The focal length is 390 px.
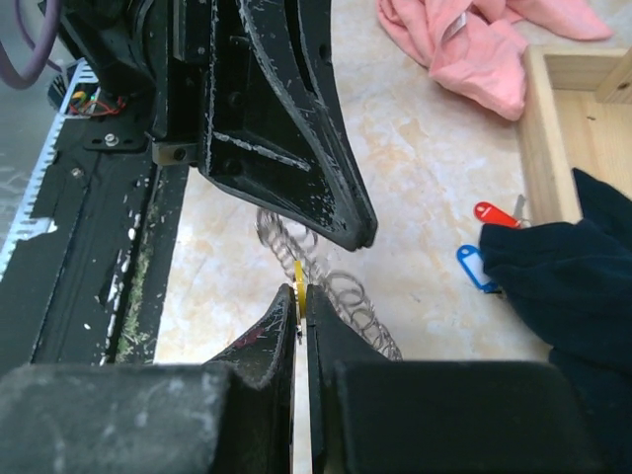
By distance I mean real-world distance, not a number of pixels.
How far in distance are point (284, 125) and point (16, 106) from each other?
0.467 m

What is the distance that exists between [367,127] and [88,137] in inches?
12.24

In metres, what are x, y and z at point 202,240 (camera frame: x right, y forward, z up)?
(-0.111, 0.379, 0.000)

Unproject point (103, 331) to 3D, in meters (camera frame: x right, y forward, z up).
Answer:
(-0.189, 0.342, -0.081)

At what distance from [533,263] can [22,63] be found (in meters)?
0.619

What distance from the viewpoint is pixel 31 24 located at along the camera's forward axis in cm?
50.5

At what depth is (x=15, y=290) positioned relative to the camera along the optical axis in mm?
355

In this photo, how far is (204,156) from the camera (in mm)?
173

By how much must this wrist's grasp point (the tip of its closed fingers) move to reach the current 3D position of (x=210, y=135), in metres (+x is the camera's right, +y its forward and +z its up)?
(-0.042, 0.018, 0.065)

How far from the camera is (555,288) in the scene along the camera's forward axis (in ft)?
0.900

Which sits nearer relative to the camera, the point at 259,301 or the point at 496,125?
the point at 259,301

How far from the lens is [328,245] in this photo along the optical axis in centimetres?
37.5

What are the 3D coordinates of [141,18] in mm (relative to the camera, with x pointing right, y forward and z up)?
(-84, 184, 107)

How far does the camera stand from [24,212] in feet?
1.282

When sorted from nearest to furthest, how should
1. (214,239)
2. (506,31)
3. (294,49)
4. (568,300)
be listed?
(294,49), (568,300), (214,239), (506,31)

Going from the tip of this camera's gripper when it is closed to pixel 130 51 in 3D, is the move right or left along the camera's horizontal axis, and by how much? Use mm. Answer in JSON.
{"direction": "left", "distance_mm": 96}

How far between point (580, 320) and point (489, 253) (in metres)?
0.097

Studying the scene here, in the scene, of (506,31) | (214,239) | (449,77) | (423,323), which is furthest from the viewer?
(506,31)

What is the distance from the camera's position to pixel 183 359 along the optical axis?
0.332 metres

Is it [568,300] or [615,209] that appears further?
[615,209]

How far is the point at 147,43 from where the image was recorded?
0.604 ft

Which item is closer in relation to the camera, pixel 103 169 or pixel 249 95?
pixel 249 95

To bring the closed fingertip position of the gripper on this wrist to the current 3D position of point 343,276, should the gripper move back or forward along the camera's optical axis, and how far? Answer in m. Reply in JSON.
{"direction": "forward", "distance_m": 0.211}

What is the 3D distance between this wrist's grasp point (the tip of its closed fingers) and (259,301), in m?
0.212

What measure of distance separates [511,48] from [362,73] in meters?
0.166

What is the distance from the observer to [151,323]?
0.361 m

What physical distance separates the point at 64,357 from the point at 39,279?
0.267 feet
